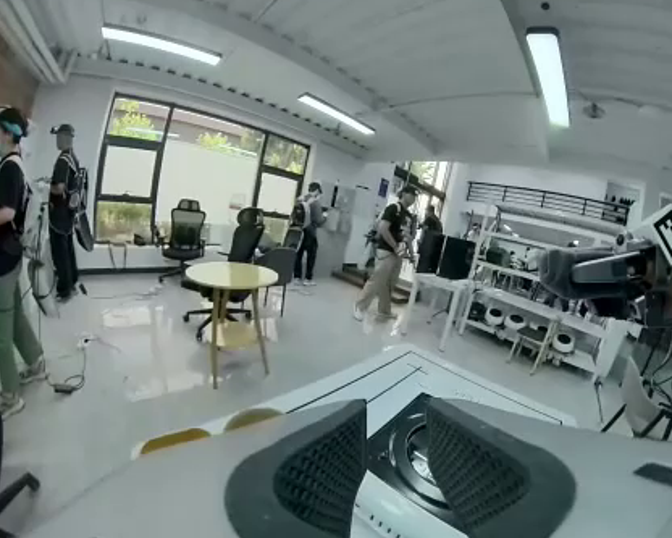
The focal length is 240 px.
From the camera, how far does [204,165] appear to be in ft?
13.38

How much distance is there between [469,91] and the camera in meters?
2.24

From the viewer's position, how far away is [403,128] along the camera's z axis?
3.57 metres

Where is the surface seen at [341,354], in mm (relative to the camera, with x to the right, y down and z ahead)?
(37, 842, 2341)

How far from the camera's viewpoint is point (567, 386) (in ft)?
5.98

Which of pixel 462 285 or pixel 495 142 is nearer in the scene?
pixel 462 285

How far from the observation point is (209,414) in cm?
136.6

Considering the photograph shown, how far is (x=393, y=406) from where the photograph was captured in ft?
1.69

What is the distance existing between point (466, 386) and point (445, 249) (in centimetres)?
238.1

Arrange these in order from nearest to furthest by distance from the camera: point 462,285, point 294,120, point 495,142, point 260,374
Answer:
1. point 260,374
2. point 462,285
3. point 495,142
4. point 294,120

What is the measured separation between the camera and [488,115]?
102.21 inches

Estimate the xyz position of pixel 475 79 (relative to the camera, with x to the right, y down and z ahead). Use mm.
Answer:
(1378, -2104, 1996)

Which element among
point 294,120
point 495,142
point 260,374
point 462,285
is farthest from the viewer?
point 294,120

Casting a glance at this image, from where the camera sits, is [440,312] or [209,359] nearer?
[209,359]

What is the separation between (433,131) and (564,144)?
215.2 cm

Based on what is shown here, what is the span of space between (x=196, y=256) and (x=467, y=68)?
4203 mm

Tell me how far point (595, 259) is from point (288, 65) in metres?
3.39

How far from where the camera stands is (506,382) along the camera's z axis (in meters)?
2.00

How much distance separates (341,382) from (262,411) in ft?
0.78

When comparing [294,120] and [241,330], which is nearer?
[241,330]

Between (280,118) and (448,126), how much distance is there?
3.01 m

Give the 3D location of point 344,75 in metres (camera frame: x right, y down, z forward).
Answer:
(-0.003, -2.442, 2.688)

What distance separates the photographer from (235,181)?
14.782 feet
